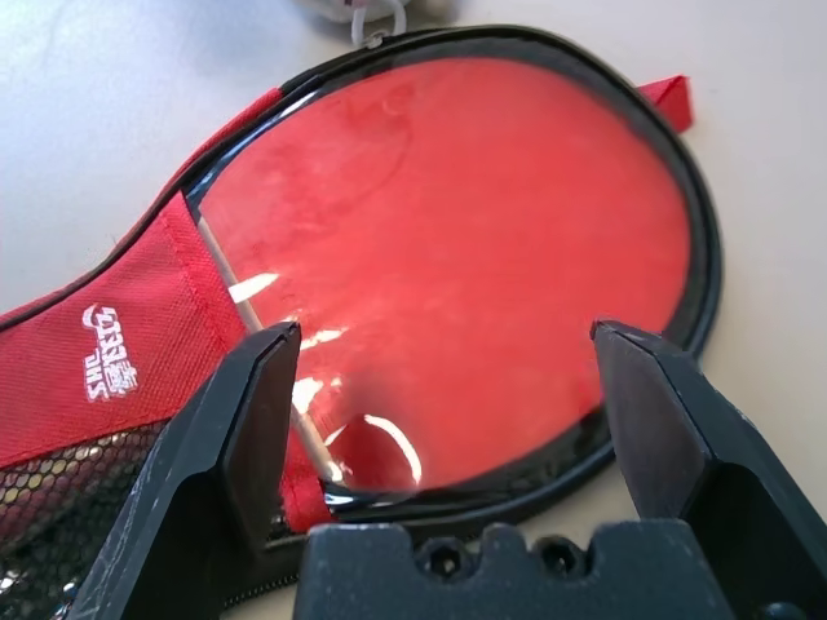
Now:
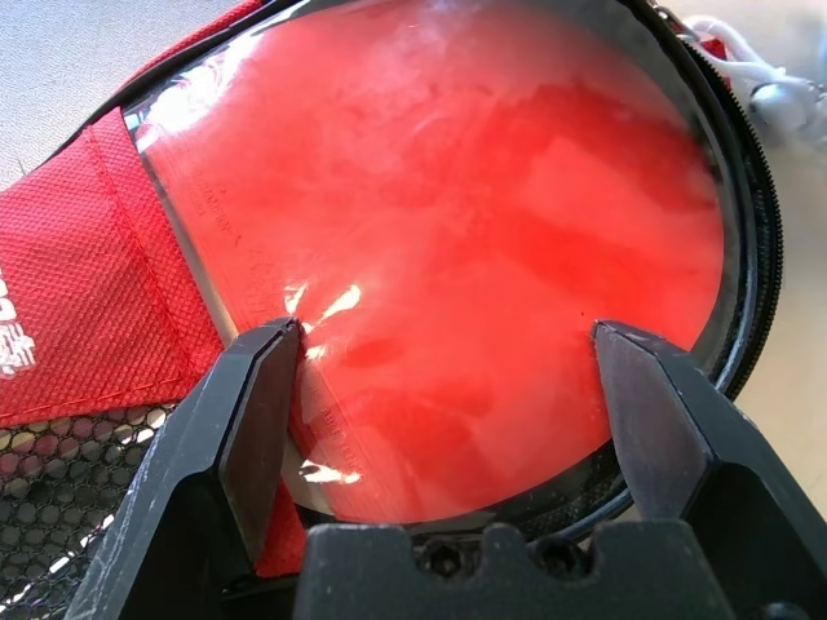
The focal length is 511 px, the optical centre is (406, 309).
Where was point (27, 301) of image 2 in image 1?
[132, 344]
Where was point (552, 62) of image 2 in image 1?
[523, 145]
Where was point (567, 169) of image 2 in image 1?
[531, 232]
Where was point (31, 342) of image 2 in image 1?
[134, 371]
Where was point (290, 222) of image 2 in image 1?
[313, 283]
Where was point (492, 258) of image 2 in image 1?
[466, 306]
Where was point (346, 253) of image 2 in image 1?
[354, 305]
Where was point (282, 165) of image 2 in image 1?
[309, 240]
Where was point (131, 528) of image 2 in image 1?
on the gripper
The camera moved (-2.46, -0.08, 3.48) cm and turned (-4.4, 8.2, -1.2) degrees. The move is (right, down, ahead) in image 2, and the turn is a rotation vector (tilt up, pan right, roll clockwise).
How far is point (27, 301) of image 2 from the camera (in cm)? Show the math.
Match in image 1: (132, 344)
Lens distortion: small
Corrected for the turn = (132, 344) rotated by (4.4, -8.2, 1.2) degrees = (30, 299)
Shift in x = 30 - 27 = 3 px, too small to triangulate
Depth by eye ≈ 10.5 cm
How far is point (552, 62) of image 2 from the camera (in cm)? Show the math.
Match in image 1: (523, 145)
Lens distortion: small
Corrected for the turn = (523, 145) rotated by (4.4, -8.2, 1.2) degrees = (454, 107)
Shift in x = 454 - 552 = -98 px
Pixels from centre = 454 - 406 = 48 px
Depth = (focal length * move right - pixels from centre * move ahead) / shift = (511 * (-2.46) - 48 * 3.48) / (-98) = (-1257.06 - 167.04) / (-98) = -1424.1 / (-98) = 14.5 cm
